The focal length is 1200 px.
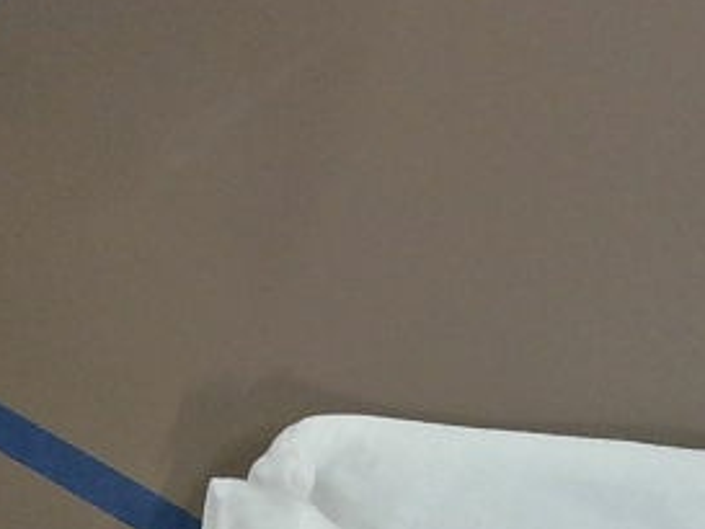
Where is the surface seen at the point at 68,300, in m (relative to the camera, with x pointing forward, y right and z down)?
(0.293, -0.070, 0.009)

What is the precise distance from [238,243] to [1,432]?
7.4 centimetres

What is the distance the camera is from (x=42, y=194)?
296mm

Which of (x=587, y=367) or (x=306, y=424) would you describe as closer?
(x=306, y=424)

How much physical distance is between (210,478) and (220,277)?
5.0 cm

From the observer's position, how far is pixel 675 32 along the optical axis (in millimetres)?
336

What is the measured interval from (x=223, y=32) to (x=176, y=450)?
4.24 inches

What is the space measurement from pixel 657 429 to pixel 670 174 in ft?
0.226

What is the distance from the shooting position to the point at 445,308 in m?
0.311

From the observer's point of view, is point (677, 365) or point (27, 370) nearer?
point (27, 370)

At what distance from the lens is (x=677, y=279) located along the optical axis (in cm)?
32.4

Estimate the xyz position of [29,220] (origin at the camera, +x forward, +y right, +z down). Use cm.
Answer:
(29.4, -8.0, -1.1)

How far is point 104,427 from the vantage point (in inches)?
11.42

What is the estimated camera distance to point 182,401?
11.59 inches

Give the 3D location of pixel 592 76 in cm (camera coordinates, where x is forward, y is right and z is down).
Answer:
(32.9, 6.5, -5.1)

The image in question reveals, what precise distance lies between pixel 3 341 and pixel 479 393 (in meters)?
0.120

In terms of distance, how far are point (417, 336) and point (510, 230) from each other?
0.038 metres

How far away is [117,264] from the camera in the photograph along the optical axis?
29.7 cm

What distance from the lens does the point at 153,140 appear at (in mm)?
303

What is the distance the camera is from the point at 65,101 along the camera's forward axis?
0.301m
